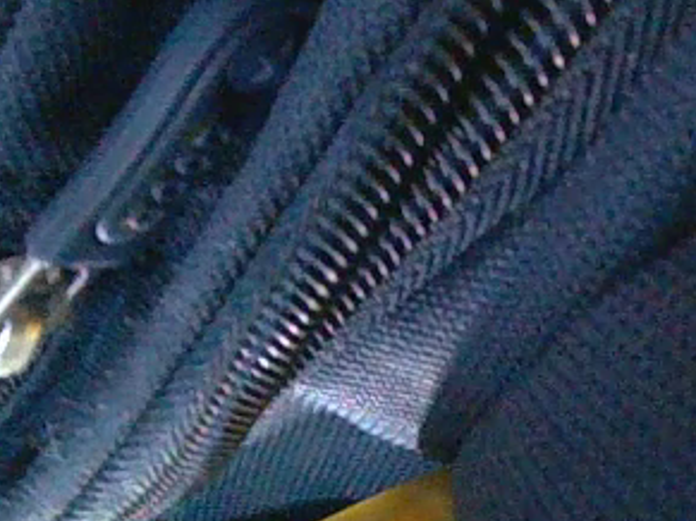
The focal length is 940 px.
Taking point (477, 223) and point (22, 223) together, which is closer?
point (477, 223)

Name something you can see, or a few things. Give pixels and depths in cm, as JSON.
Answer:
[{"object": "long zipper", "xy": [508, 65], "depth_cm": 7.2}]

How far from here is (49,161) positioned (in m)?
0.10

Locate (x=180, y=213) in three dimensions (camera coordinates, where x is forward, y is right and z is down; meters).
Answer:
(0.098, -0.017, -0.005)

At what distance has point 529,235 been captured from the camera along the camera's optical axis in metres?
0.08

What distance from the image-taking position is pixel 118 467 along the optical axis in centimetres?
10.9

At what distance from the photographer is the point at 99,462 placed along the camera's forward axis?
11.0 centimetres

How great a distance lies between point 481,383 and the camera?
0.08 meters

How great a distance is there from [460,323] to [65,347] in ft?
0.17

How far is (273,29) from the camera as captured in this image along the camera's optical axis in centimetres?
8.6

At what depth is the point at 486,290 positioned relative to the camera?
8.0 centimetres

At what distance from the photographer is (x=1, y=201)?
4.13 inches

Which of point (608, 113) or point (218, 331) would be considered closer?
point (608, 113)

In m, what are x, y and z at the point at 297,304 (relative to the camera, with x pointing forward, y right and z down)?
(0.088, -0.004, 0.004)

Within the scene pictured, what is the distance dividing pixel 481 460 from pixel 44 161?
0.182 ft
